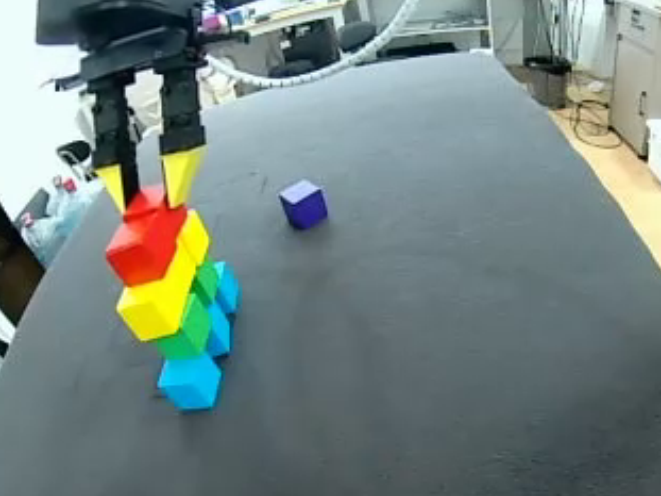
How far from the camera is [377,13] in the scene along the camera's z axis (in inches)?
103.97

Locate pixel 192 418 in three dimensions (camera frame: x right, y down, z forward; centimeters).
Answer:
(-10.1, 11.1, 28.7)

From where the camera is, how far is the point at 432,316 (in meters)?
0.297

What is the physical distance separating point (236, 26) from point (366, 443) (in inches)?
105.97

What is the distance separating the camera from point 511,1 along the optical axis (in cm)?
243.6

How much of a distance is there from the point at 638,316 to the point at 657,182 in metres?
1.822

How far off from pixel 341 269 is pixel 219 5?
277.2 centimetres

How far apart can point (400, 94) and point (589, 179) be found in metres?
0.338

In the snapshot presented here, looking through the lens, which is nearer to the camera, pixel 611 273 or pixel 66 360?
pixel 611 273

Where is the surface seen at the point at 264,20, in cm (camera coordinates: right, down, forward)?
(-43.5, -131.4, 232.7)

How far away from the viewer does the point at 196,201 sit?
1.774 ft

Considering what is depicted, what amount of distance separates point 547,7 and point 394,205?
2.630 meters

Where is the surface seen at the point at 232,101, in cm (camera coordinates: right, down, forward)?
(-20.2, -29.6, 85.1)

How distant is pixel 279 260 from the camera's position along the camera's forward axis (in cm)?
39.3

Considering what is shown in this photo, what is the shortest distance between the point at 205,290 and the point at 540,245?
0.254m

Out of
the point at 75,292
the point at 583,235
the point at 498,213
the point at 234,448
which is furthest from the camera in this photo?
the point at 75,292

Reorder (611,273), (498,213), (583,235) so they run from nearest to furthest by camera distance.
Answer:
1. (611,273)
2. (583,235)
3. (498,213)

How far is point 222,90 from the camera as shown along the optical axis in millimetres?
2247

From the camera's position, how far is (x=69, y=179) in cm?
196.6

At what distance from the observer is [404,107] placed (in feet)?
1.964

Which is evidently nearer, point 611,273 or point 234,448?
point 234,448

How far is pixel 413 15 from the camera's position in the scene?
264.5 cm

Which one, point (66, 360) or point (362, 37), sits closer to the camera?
point (66, 360)
